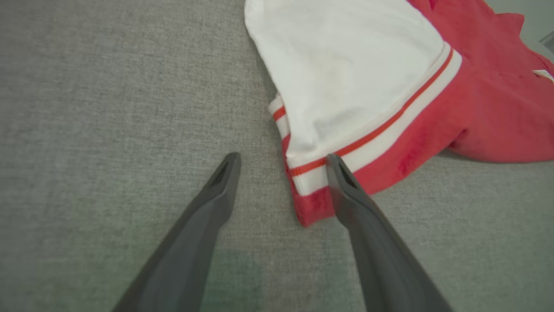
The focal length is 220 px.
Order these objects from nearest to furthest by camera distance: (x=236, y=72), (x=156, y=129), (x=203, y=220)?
(x=203, y=220) < (x=156, y=129) < (x=236, y=72)

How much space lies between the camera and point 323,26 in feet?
0.401

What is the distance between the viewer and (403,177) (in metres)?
0.119

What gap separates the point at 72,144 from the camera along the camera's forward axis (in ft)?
0.266

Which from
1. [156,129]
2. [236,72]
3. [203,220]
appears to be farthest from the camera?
[236,72]

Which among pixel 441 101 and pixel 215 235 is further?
pixel 441 101

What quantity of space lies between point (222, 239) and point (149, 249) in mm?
27

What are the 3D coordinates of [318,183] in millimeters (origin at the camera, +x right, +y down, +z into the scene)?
(20, 13, 102)

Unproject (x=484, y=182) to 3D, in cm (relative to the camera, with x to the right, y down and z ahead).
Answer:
(14.2, 1.8, 14.2)

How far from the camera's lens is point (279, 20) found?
12.4 centimetres

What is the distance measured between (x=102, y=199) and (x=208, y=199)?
0.042 meters

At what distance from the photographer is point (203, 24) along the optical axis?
0.118m

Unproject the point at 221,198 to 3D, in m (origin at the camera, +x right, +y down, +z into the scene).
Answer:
(-0.020, 0.016, 0.079)

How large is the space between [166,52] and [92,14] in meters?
0.043

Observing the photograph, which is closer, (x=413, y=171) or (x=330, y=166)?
(x=330, y=166)

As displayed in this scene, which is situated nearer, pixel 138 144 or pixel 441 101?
pixel 138 144

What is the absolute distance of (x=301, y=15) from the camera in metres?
0.124

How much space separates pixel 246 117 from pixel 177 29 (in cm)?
6.3

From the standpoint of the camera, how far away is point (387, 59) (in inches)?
4.96

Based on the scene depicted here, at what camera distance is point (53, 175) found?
76 mm

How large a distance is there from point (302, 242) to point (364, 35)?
124 mm

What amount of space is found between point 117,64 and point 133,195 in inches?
2.45

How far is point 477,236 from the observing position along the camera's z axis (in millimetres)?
127
